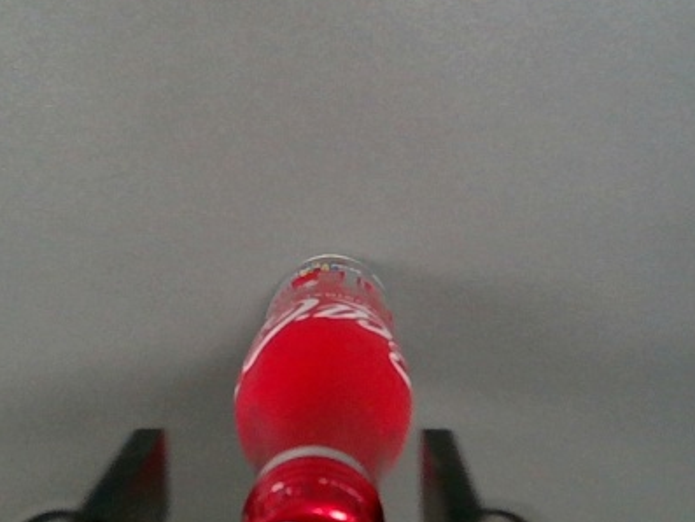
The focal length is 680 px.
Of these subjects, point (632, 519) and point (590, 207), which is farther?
point (632, 519)

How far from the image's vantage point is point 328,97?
28.9 cm

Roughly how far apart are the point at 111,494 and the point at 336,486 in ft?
0.137

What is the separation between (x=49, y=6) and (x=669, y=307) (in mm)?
303

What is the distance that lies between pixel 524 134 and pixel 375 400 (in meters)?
0.161

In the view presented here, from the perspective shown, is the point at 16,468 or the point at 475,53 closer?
the point at 475,53

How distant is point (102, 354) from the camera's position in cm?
30.6

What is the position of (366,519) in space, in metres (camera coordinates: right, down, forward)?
(0.004, 0.049, 0.130)

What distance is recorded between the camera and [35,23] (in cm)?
28.1

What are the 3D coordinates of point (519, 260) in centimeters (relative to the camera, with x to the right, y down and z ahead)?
(7.6, -0.1, 30.2)

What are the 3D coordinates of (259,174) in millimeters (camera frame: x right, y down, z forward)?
(-38, -38, 294)

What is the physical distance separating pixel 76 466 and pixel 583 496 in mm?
237

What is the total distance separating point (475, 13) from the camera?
284mm

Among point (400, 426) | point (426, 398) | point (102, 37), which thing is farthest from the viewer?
point (426, 398)

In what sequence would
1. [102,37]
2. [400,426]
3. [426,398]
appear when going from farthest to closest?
[426,398] → [102,37] → [400,426]

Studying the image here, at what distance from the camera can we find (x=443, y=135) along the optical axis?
29.2 cm

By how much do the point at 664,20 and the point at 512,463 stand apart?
0.207m

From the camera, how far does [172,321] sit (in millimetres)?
304

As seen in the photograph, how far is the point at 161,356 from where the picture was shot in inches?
12.08

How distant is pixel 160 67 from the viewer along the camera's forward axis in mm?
285

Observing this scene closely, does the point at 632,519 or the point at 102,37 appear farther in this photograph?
the point at 632,519

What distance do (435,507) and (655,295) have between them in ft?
0.720

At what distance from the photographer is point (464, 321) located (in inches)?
12.05
